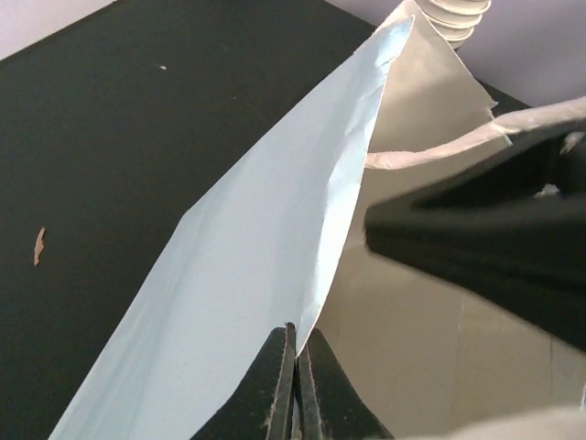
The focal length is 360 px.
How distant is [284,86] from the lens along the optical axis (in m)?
0.505

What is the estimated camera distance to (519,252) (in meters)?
0.089

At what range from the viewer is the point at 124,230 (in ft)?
1.221

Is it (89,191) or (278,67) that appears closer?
(89,191)

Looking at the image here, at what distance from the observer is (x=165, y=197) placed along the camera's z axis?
397 mm

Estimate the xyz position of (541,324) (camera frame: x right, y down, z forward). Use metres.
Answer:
(0.066, 0.027, 0.095)

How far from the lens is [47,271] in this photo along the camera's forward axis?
0.342m

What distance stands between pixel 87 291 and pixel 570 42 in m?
0.711

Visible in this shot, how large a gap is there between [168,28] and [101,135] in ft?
0.723

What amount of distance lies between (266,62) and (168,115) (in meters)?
0.171

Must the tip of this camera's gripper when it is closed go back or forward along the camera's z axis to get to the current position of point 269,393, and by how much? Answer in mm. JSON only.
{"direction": "back", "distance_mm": 36}

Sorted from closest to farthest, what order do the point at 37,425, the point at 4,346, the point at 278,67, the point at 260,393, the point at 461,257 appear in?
1. the point at 260,393
2. the point at 461,257
3. the point at 37,425
4. the point at 4,346
5. the point at 278,67

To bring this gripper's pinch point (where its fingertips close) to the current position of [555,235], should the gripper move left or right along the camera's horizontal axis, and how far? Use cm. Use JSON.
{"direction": "right", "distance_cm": 6.0}

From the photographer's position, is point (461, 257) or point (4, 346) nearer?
point (461, 257)

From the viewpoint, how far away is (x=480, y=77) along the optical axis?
0.623m

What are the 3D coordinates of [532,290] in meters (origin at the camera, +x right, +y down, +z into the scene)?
(0.062, 0.018, 0.093)

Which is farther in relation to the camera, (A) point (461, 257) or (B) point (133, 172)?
(B) point (133, 172)

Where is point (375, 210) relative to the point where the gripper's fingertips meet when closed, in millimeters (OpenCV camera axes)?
(27, -37, 24)

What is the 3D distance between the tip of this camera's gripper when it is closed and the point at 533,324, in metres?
0.065

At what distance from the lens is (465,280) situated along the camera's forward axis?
10.3 centimetres

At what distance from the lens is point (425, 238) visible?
10.5 centimetres

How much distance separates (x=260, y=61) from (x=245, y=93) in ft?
0.231

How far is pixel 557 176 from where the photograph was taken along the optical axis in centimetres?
11.5

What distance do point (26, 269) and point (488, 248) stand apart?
39.6cm

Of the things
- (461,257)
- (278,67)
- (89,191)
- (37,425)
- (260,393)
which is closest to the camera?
(260,393)

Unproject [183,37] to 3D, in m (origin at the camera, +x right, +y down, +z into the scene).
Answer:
(-0.165, -0.275, 0.530)

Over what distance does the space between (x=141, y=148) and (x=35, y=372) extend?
0.825 ft
